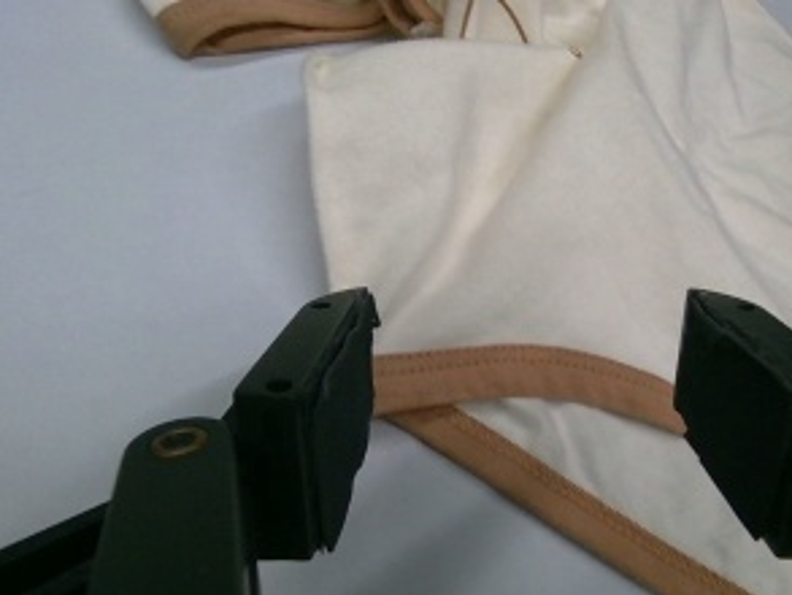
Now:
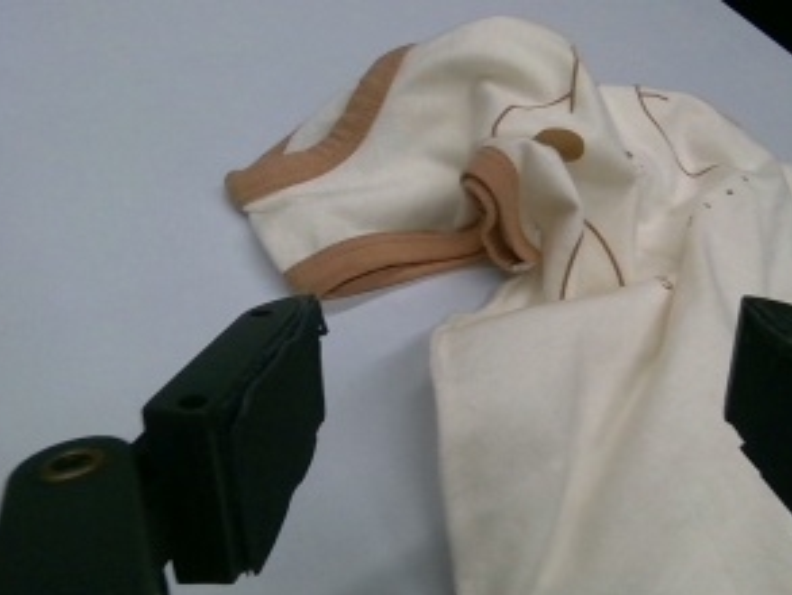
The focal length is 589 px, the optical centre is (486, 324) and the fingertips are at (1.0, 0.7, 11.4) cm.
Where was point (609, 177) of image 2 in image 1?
out of view
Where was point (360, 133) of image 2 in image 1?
out of view
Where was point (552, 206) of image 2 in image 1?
out of view
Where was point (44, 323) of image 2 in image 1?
out of view
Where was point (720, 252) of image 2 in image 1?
[635, 31]
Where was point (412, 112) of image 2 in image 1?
out of view
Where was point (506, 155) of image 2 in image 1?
out of view
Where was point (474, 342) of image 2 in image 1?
[353, 62]
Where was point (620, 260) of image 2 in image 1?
[524, 23]
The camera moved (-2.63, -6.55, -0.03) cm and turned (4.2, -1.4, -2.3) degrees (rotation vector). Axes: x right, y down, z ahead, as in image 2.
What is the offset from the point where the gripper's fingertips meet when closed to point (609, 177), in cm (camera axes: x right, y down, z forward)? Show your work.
Same point in image 1: out of view, so can't triangulate
Depth by eye ≈ 20.4 cm
Right of the camera = (x - centre x) * depth / focal length = (609 - 486) * 20.4 / 589 = 4.3 cm
Down from the camera = (y - centre y) * depth / focal length = (177 - 324) * 20.4 / 589 = -5.1 cm
From the fingertips = (right, down, depth) - fingertips = (4.3, -5.1, 20.4) - (1.0, 0.7, 11.4) = (3.3, -5.8, 9.0) cm
Between the fingers? no
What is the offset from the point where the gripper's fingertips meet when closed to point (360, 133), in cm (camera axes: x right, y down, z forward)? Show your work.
Same point in image 1: out of view, so can't triangulate
Depth by eye ≈ 20.2 cm
Right of the camera = (x - centre x) * depth / focal length = (360 - 486) * 20.2 / 589 = -4.3 cm
Down from the camera = (y - centre y) * depth / focal length = (133 - 324) * 20.2 / 589 = -6.6 cm
From the fingertips = (right, down, depth) - fingertips = (-4.3, -6.6, 20.2) - (1.0, 0.7, 11.4) = (-5.3, -7.3, 8.8) cm
Between the fingers? no
